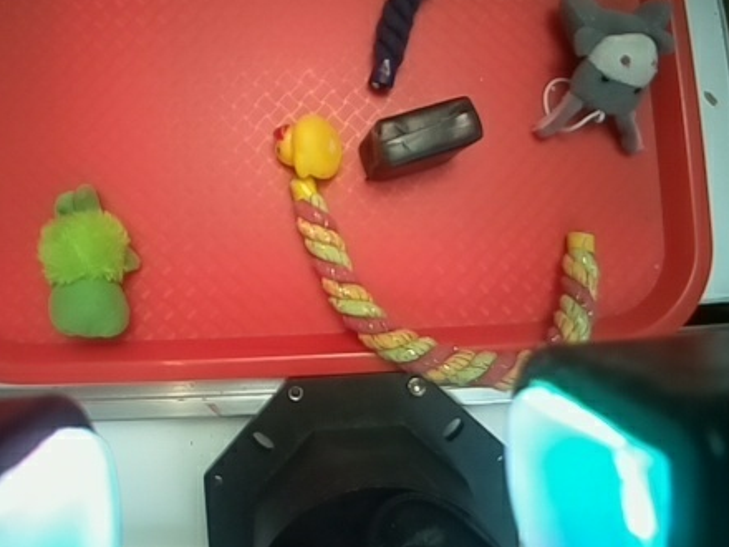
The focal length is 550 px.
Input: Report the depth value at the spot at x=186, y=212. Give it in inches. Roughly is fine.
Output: 11 in
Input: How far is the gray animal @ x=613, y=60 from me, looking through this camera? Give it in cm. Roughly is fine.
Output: 26 cm
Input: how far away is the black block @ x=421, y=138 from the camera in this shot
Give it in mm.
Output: 256 mm
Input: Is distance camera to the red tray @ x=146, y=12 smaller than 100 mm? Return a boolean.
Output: false
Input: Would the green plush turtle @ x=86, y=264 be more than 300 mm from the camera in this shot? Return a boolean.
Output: false
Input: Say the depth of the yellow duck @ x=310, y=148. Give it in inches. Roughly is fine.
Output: 11 in
